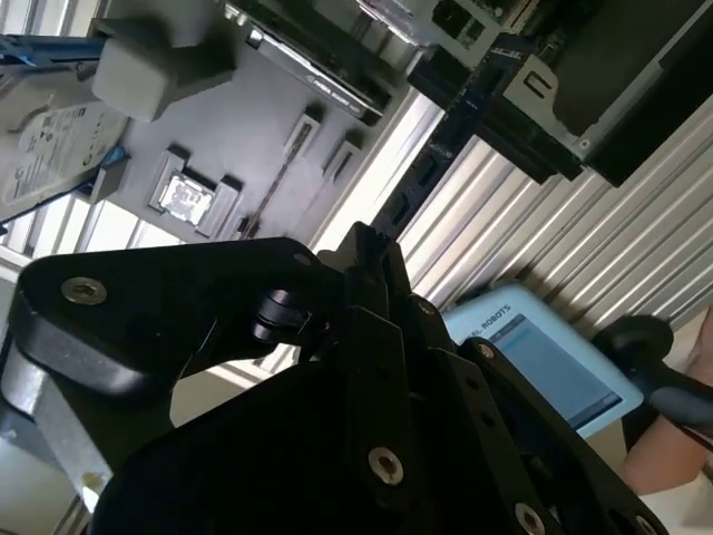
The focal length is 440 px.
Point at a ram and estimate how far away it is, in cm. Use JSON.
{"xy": [447, 135], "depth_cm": 13.4}
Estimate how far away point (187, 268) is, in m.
0.089
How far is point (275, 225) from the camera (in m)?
0.379
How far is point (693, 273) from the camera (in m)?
0.407
